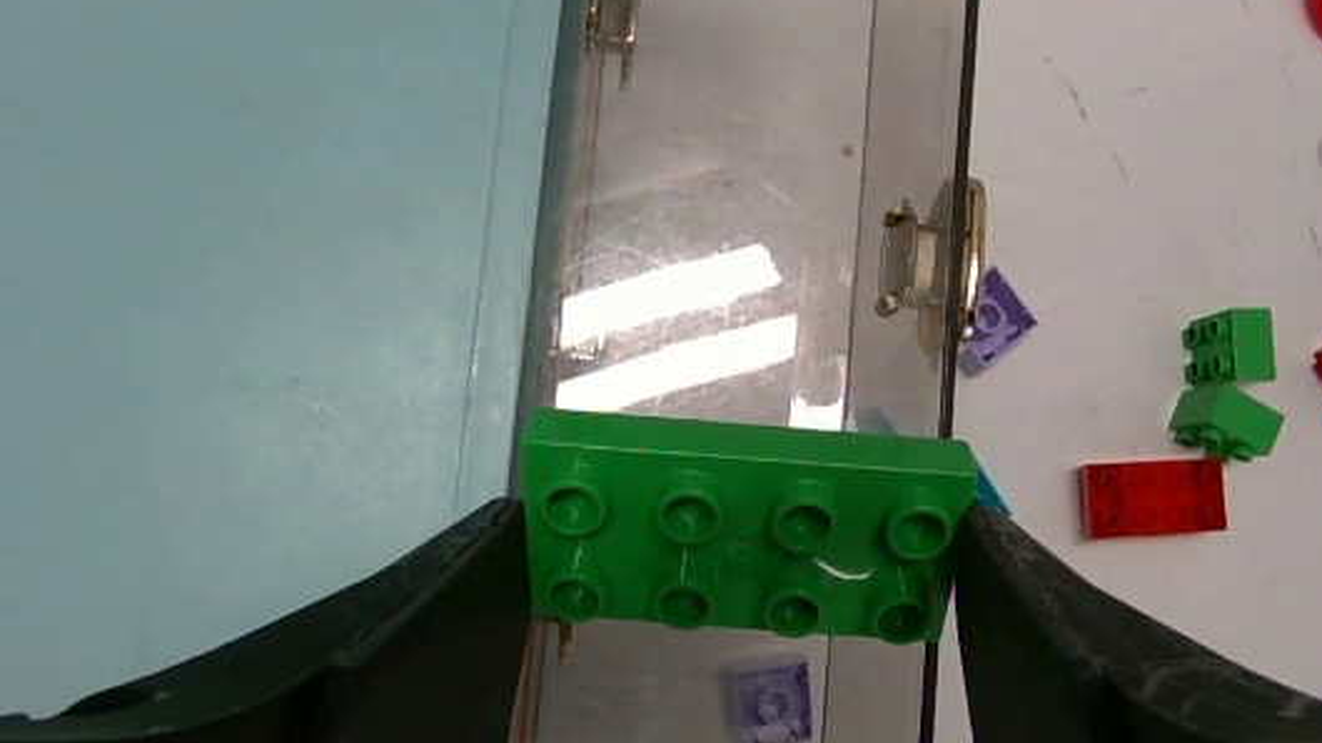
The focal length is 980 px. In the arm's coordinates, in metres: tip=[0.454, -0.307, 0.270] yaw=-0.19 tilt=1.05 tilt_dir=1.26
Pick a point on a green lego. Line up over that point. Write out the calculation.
Green lego: pixel (684, 524)
Going straight down, the gripper lands at: (744, 525)
Offset right in the image: about -0.010 m
Offset up in the image: about 0.000 m
Image right, in the arm's axes = (cos(yaw), sin(yaw)) = (cos(-0.19), sin(-0.19)) = (0.982, -0.189)
Image up, in the arm's axes = (-sin(yaw), cos(yaw)) = (0.189, 0.982)
Move = offset right * image right + offset up * image up = -0.010 * (0.982, -0.189) + 0.000 * (0.189, 0.982) = (-0.010, 0.002) m
Target = tip + move = (0.454, -0.307) + (-0.010, 0.002) = (0.444, -0.305) m
Length of the move = sqrt((-0.010)^2 + 0.002^2) = 0.010 m
Lined up to begin with (within 0.02 m)? 0.010 < 0.02, so yes
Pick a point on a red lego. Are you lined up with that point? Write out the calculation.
Red lego: pixel (1143, 494)
Going straight down, the gripper lands at: (744, 525)
Offset right in the image: about 0.209 m
Offset up in the image: about 0.024 m
Image right, in the arm's axes = (cos(yaw), sin(yaw)) = (cos(-0.19), sin(-0.19)) = (0.982, -0.189)
Image up, in the arm's axes = (-sin(yaw), cos(yaw)) = (0.189, 0.982)
Move = offset right * image right + offset up * image up = 0.209 * (0.982, -0.189) + 0.024 * (0.189, 0.982) = (0.210, -0.016) m
Target = tip + move = (0.454, -0.307) + (0.210, -0.016) = (0.664, -0.323) m
Length of the move = sqrt(0.210^2 + (-0.016)^2) = 0.211 m
Lined up (within 0.02 m)? 0.211 >= 0.02, so no
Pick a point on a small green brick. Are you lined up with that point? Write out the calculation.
Small green brick: pixel (1215, 420)
Going straight down, the gripper lands at: (744, 525)
Offset right in the image: about 0.236 m
Offset up in the image: about 0.056 m
Image right, in the arm's axes = (cos(yaw), sin(yaw)) = (cos(-0.19), sin(-0.19)) = (0.982, -0.189)
Image up, in the arm's axes = (-sin(yaw), cos(yaw)) = (0.189, 0.982)
Move = offset right * image right + offset up * image up = 0.236 * (0.982, -0.189) + 0.056 * (0.189, 0.982) = (0.242, 0.010) m
Target = tip + move = (0.454, -0.307) + (0.242, 0.010) = (0.696, -0.297) m
Length of the move = sqrt(0.242^2 + 0.010^2) = 0.242 m
Lined up (within 0.02 m)? 0.242 >= 0.02, so no
